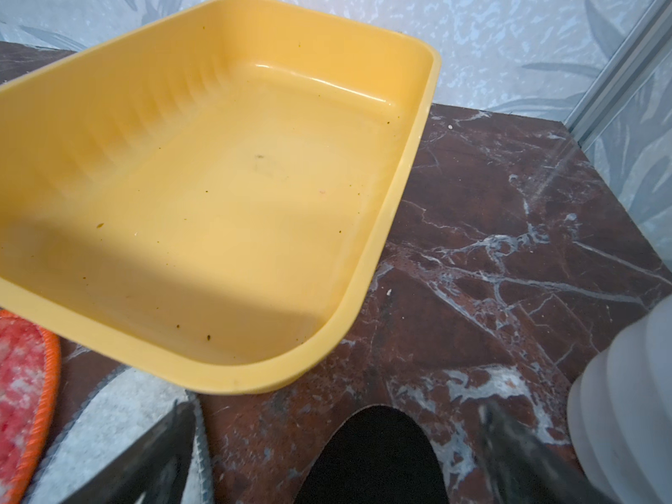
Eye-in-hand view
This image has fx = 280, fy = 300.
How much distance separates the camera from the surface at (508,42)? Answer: 14.0 inches
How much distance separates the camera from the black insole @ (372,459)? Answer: 5.5 inches
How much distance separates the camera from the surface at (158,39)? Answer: 9.9 inches
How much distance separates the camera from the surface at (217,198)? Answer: 9.0 inches
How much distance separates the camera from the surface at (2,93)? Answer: 6.7 inches
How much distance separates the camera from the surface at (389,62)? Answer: 12.2 inches
